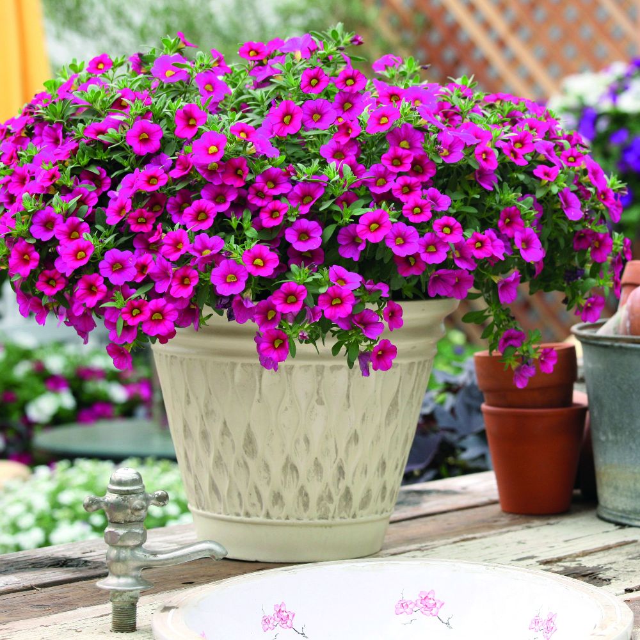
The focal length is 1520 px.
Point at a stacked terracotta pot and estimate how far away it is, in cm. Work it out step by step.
Position in the image: (532, 432)
Opposite edges: (540, 512), (543, 345)
Span in pixels = sqrt((543 - 540)^2 + (512 - 345)^2) = 167 px
Actual span ≈ 15.7 cm
Depth = focal length * actual span / span in pixels = 1520 * 15.7 / 167 = 142.9 cm
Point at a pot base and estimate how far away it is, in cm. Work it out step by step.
Position in the image: (292, 537)
Opposite edges: (196, 532), (383, 539)
Span in pixels = sqrt((383 - 196)^2 + (539 - 532)^2) = 187 px
Actual span ≈ 15.6 cm
Depth = focal length * actual span / span in pixels = 1520 * 15.6 / 187 = 126.8 cm
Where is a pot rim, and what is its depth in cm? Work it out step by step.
Position in the image: (534, 411)
Opposite edges: (481, 409), (587, 408)
Span in pixels = sqrt((587 - 481)^2 + (409 - 408)^2) = 106 px
Actual span ≈ 9.9 cm
Depth = focal length * actual span / span in pixels = 1520 * 9.9 / 106 = 142.0 cm
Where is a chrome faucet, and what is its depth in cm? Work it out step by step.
Position in the image: (131, 543)
Opposite edges: (131, 469), (135, 629)
Span in pixels = sqrt((135 - 131)^2 + (629 - 469)^2) = 160 px
Actual span ≈ 11.7 cm
Depth = focal length * actual span / span in pixels = 1520 * 11.7 / 160 = 111.2 cm
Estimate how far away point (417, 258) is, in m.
1.18
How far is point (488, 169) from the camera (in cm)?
121.0
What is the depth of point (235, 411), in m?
1.24
